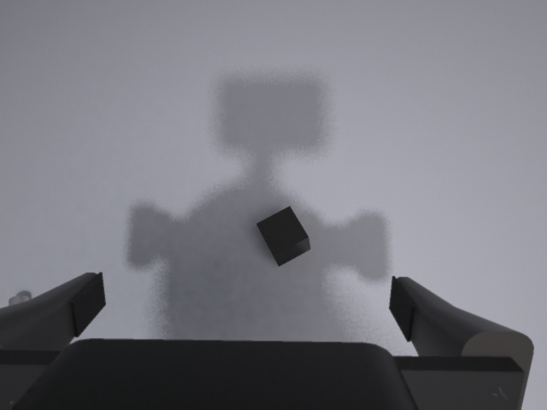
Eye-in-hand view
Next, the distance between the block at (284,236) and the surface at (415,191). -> 0.104 m
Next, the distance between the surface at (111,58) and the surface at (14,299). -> 0.241 m
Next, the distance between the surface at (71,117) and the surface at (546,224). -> 0.394 m
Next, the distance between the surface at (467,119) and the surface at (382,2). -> 0.149 m
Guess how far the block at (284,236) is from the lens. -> 0.242 m
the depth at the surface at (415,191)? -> 0.269 m
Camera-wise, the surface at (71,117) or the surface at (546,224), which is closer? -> the surface at (546,224)
